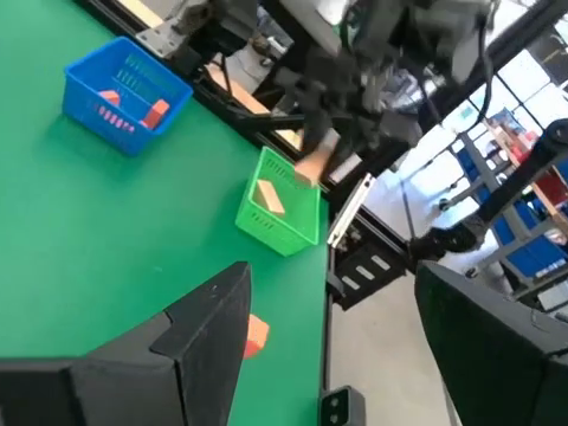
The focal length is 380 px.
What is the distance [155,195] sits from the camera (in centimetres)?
45.4

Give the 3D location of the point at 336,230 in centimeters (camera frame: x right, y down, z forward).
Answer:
(9.1, 3.0, 65.6)

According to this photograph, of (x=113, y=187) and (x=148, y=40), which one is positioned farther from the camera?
(x=148, y=40)

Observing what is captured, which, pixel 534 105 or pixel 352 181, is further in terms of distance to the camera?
pixel 534 105

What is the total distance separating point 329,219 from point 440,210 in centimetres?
369.2

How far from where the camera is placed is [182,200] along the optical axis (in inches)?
18.87

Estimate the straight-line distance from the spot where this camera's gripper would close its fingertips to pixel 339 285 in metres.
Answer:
0.487

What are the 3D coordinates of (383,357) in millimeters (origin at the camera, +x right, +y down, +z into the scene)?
(507, 734, 1909)

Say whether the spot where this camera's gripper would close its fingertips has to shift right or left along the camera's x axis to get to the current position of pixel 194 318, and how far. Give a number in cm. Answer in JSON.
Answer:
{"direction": "left", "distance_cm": 3.1}

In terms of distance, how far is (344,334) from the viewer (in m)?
1.837

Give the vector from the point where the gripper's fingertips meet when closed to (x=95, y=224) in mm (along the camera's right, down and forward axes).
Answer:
(-197, -9, 268)

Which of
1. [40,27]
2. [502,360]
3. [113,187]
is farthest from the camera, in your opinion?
[40,27]

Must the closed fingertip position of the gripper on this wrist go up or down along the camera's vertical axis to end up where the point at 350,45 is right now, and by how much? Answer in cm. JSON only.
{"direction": "up", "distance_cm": 19.1}

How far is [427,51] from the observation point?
1.240 ft

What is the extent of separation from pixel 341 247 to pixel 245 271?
2.271ft

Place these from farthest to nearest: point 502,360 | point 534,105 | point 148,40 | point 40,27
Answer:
point 534,105
point 148,40
point 40,27
point 502,360

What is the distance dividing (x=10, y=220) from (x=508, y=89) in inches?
186.42

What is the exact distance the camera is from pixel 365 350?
1.859 metres

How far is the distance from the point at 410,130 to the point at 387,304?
199.3 cm

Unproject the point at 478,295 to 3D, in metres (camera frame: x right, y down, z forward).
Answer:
(0.042, 0.018, 0.080)

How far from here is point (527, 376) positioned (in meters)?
0.060

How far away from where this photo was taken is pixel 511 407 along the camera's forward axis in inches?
2.53

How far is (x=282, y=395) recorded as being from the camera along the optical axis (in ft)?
1.285

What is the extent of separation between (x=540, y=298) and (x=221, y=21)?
3848 mm

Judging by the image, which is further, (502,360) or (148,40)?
(148,40)

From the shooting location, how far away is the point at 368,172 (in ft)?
2.226
